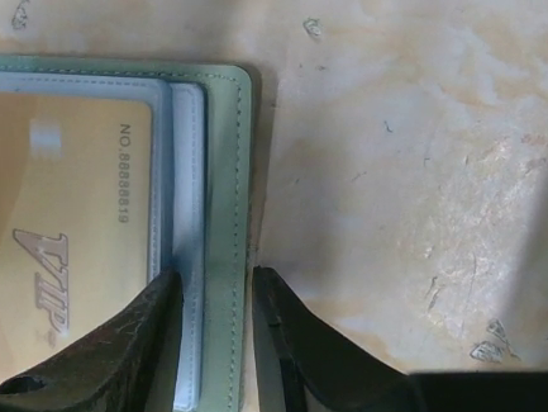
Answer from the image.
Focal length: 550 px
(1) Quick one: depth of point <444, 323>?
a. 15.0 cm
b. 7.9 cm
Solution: a.
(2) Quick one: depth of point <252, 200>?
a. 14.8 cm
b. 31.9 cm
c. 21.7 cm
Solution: a.
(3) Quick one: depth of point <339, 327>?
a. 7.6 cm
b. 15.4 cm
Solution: b.
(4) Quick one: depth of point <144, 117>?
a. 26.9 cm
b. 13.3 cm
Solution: b.
